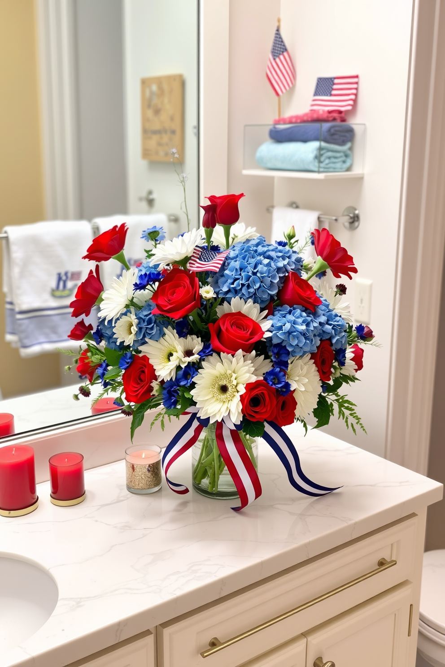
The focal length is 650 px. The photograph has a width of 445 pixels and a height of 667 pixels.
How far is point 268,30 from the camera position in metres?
1.67

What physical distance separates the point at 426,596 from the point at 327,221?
98 cm

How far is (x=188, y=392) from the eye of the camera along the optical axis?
1041 mm

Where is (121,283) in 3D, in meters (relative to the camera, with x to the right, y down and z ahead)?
(-0.17, -0.08, 1.09)

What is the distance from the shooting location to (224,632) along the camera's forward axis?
1.01m

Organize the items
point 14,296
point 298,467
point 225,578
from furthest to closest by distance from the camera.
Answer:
point 14,296 > point 298,467 > point 225,578

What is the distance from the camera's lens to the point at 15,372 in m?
1.39

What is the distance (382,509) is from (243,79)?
1.09 m

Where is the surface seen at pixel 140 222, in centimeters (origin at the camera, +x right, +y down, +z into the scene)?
(-20, -27, 158)

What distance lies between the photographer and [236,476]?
1.09 metres

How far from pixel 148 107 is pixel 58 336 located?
0.58m

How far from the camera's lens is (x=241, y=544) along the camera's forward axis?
1.06 meters

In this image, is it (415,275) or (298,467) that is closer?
(298,467)

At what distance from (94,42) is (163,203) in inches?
15.3

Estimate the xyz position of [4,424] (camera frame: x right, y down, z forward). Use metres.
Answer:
(-0.44, 0.18, 1.31)

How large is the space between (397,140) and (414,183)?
0.10m

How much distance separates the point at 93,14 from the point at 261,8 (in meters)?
0.46

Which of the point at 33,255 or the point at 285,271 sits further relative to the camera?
the point at 33,255

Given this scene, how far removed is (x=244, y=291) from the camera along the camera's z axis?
1013mm

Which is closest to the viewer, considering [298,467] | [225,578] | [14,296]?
[225,578]

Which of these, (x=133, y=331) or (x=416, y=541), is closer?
(x=133, y=331)

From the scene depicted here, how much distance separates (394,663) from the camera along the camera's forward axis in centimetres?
129

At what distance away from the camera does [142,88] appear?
1528mm
